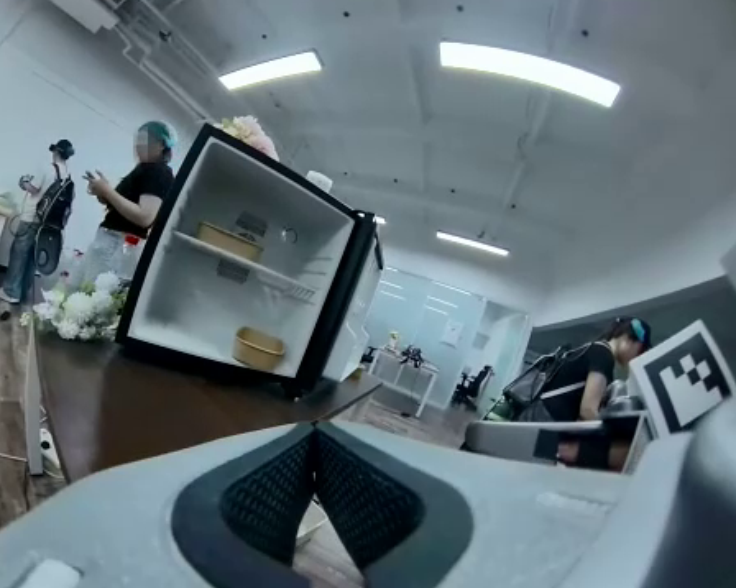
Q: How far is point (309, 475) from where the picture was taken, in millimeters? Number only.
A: 93
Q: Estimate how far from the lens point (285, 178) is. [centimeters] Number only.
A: 49.3
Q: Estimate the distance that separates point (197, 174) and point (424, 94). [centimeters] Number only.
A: 336.3
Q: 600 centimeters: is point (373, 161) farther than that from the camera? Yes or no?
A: No
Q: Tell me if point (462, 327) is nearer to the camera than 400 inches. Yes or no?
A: Yes
